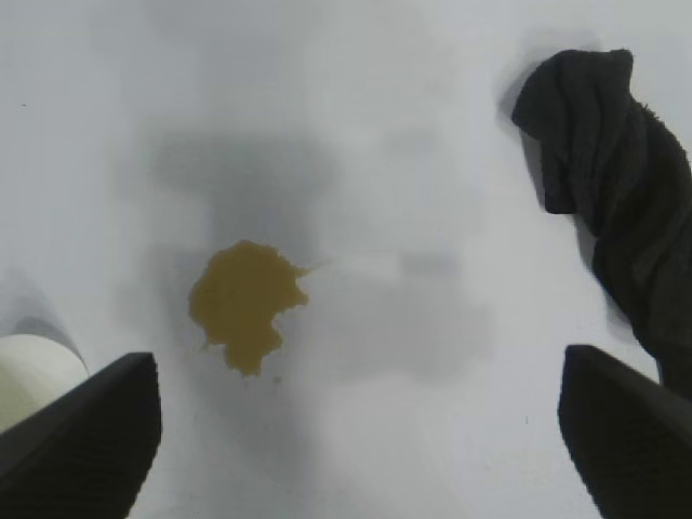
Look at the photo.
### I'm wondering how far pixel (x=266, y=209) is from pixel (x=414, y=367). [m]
Measured point to point, pixel (x=414, y=367) and pixel (x=266, y=209) are 0.106m apart.

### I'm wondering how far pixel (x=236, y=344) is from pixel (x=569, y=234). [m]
Measured point to point, pixel (x=569, y=234) and pixel (x=236, y=344) are 0.165m apart.

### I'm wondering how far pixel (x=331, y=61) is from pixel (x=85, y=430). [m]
Measured point to point, pixel (x=85, y=430) and pixel (x=331, y=61) are 0.223m apart.

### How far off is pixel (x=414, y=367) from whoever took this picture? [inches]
Along the camera's viewing axis, pixel (x=414, y=367) is 9.8in out.

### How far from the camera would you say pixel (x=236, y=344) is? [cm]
The depth of pixel (x=236, y=344) is 27.9cm.

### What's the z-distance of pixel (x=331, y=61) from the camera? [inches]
Pixel (x=331, y=61) lies at roughly 10.8in from the camera.

